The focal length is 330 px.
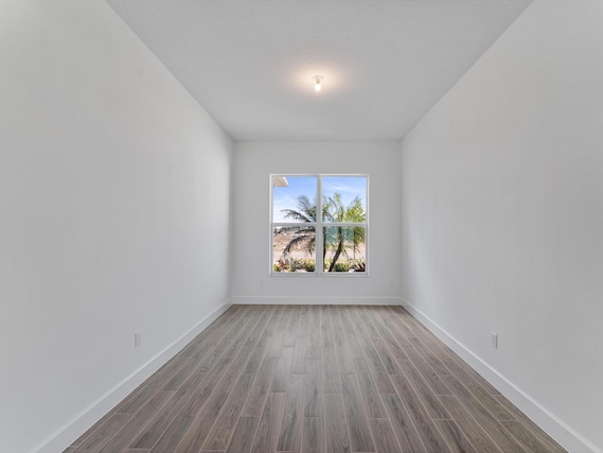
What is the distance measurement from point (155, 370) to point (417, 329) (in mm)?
2916

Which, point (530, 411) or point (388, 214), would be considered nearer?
point (530, 411)

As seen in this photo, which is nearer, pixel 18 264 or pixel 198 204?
pixel 18 264

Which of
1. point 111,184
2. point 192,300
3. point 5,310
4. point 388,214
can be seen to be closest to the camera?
point 5,310

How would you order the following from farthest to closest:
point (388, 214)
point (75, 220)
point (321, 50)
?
1. point (388, 214)
2. point (321, 50)
3. point (75, 220)

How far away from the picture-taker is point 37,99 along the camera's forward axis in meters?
1.71

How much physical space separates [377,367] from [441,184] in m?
2.11

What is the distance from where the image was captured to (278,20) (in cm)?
242

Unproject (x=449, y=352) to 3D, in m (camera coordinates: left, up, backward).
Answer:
(-1.47, -1.25, -3.24)

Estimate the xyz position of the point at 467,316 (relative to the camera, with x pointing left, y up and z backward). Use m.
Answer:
(-1.53, -0.83, -3.00)

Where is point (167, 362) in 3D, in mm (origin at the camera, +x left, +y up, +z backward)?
(1212, -1237, -3074)

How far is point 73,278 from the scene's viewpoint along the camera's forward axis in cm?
194

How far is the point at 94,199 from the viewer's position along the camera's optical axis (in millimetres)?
2123

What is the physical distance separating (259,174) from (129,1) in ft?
11.3

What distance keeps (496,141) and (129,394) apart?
3346mm

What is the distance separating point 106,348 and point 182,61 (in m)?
2.42

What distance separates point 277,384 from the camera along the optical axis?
2565 mm

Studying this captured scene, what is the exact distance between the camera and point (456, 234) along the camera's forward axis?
330 cm

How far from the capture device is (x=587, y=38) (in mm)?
1686

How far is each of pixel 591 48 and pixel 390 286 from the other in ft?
14.0

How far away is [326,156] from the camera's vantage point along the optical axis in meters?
5.58

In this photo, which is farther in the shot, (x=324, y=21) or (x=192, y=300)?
(x=192, y=300)

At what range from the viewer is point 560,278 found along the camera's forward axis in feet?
6.14
